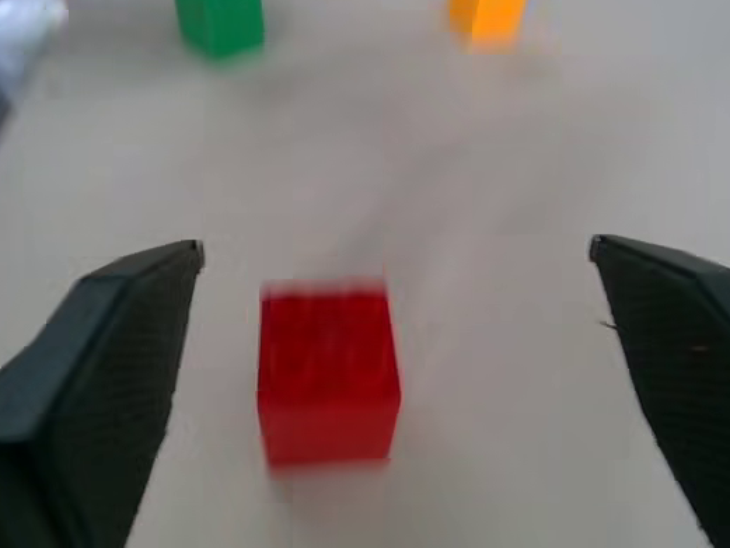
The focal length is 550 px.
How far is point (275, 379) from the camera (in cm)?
12.0
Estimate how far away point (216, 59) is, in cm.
27.8
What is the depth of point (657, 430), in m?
0.080
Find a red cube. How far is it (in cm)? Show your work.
Pixel: (328, 369)
Opposite edges: (321, 287), (334, 461)
Size in pixels = √((334 - 321)² + (461 - 287)²) = 174 px
Real size ≈ 4.2 cm
Depth = focal length · real size / size in pixels = 550 · 4.2 / 174 = 13.3 cm
